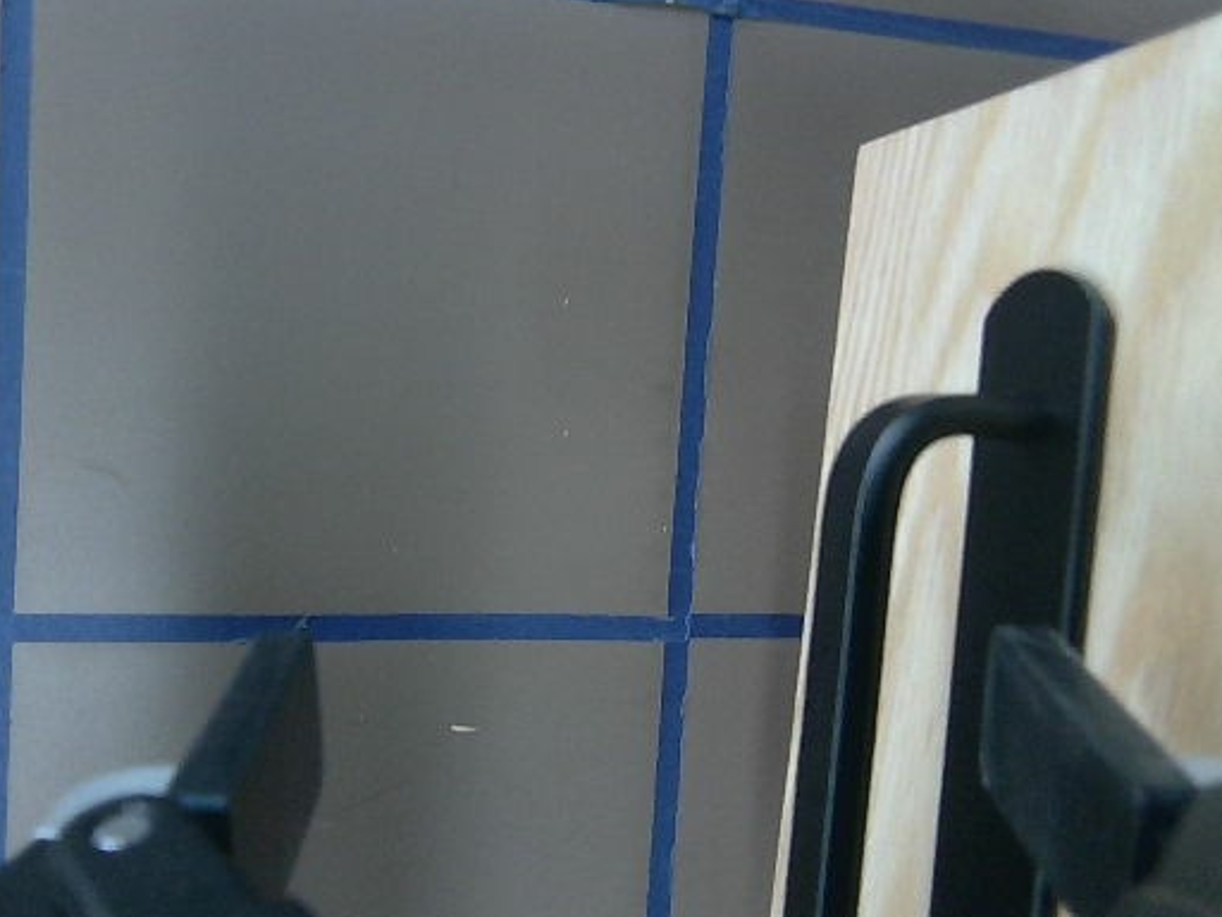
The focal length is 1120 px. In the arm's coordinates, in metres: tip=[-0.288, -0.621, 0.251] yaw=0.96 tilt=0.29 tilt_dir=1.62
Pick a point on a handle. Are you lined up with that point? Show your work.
Handle: pixel (862, 731)
Spot straight below the gripper: (461, 484)
Error right in the image ≈ 0.039 m
Error up in the image ≈ -0.017 m
Image right, in the arm's axes = (cos(yaw), sin(yaw)) = (cos(0.96), sin(0.96)) = (0.574, 0.819)
Image up, in the arm's axes = (-sin(yaw), cos(yaw)) = (-0.819, 0.574)
Move = error right * image right + error up * image up = 0.039 * (0.574, 0.819) + (-0.017) * (-0.819, 0.574) = (0.036, 0.022) m
Target = tip + move = (-0.288, -0.621) + (0.036, 0.022) = (-0.252, -0.599) m
Distance to move = sqrt(0.036^2 + 0.022^2) = 0.042 m
Lined up (within 0.02 m)? 0.042 >= 0.02, so no
